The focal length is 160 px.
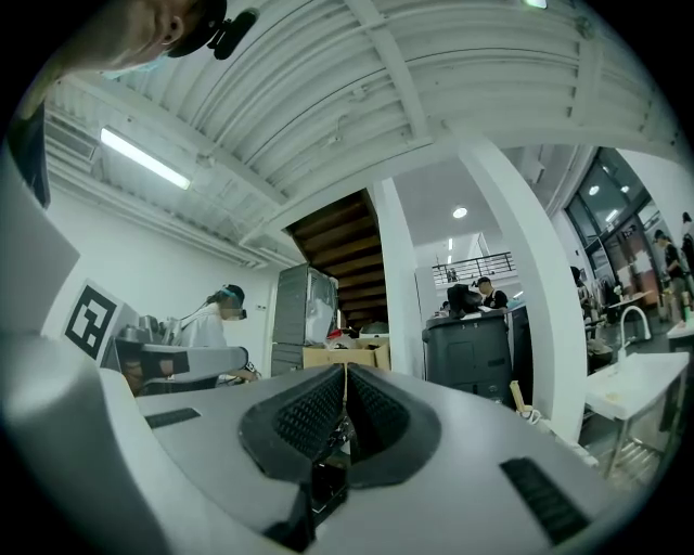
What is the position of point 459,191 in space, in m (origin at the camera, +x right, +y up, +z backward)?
(3.641, 2.924, -4.309)

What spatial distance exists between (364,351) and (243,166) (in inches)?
80.54

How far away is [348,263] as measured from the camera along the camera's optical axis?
8.002ft

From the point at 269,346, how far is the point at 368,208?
9.857 ft

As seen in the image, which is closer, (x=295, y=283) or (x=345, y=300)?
(x=295, y=283)

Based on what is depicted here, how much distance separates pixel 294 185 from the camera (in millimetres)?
1723

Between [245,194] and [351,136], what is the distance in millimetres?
1458

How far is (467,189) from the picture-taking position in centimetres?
415.3

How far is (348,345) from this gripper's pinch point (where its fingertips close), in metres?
1.204

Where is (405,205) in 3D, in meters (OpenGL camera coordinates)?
(1.997, 2.616, -5.167)

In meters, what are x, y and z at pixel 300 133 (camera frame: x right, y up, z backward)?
(-0.421, 1.351, -1.169)

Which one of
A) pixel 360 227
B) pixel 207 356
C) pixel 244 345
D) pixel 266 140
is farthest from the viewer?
pixel 244 345

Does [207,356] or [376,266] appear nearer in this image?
[207,356]

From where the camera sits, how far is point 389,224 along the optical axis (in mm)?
1254

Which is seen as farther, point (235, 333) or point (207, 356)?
point (235, 333)

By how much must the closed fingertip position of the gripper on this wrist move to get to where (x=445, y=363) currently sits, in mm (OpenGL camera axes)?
(613, -457, -755)

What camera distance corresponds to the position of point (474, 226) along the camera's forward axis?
17.641 ft

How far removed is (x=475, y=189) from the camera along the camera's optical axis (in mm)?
4081

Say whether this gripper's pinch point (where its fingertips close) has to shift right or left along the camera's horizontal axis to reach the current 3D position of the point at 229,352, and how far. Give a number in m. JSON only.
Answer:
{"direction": "left", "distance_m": 0.115}

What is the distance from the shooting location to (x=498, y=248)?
16.184 ft

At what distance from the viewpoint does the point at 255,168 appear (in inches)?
56.88

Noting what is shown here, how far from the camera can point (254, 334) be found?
2.747 meters

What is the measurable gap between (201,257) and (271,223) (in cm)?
151.7

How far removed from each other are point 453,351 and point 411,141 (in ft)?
5.284

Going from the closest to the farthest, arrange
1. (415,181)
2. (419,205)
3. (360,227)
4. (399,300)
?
(399,300) → (360,227) → (415,181) → (419,205)

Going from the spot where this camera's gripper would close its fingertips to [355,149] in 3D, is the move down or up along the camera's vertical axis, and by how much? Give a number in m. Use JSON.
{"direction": "up", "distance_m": 1.346}

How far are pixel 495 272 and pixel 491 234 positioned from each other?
1.843 metres
